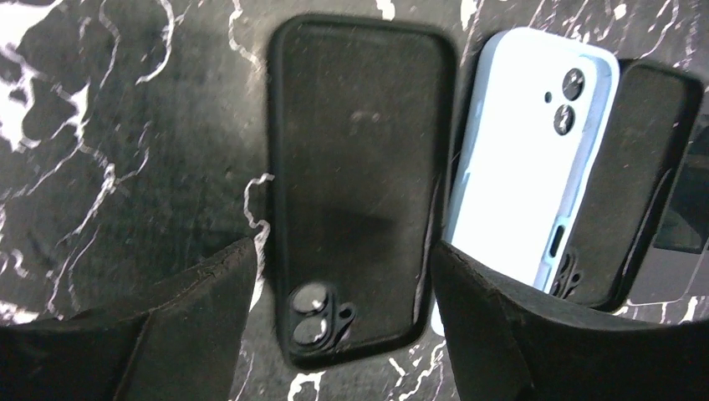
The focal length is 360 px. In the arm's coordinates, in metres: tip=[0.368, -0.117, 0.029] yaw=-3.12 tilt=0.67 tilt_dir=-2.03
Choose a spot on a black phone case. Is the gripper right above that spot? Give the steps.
Black phone case: pixel (363, 71)
Spot straight below the gripper: (332, 235)
Error right in the picture: about 0.013 m
Error up in the picture: about 0.070 m
Picture right, in the arm's axes = (cos(yaw), sin(yaw)) = (cos(-3.12), sin(-3.12)) = (-1.000, -0.022)
Picture up, in the arm's axes = (-sin(yaw), cos(yaw)) = (0.022, -1.000)
Move = error right * picture right + error up * picture up = 0.013 * (-1.000, -0.022) + 0.070 * (0.022, -1.000) = (-0.011, -0.070) m
Target = tip + move = (0.368, -0.117) + (-0.011, -0.070) = (0.357, -0.187) m
Length of the move = sqrt((-0.011)^2 + (-0.070)^2) = 0.071 m
Lined up (within 0.02 m)? 0.071 >= 0.02, so no
